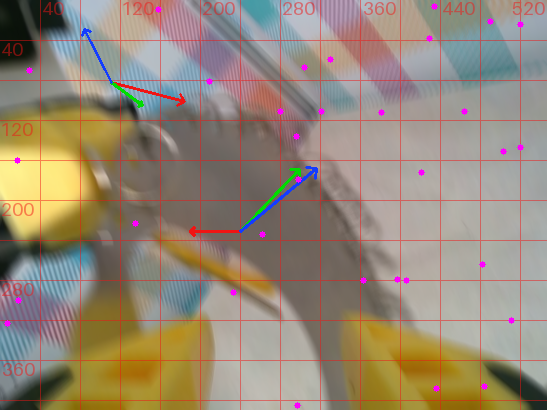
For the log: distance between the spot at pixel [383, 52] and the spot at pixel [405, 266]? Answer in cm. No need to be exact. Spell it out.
Forty-one centimetres

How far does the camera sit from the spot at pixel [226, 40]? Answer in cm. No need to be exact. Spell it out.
Eighty-two centimetres

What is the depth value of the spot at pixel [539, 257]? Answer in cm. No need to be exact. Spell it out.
Thirty-three centimetres

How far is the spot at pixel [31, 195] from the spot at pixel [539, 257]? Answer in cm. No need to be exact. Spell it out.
Forty-two centimetres

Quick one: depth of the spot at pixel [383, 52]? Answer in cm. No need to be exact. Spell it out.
Sixty-two centimetres

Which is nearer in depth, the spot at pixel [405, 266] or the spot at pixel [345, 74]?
The spot at pixel [405, 266]

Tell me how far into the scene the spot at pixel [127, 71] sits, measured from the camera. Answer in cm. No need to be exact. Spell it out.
Seventy-three centimetres

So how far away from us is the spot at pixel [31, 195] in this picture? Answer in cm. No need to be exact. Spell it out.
Eleven centimetres

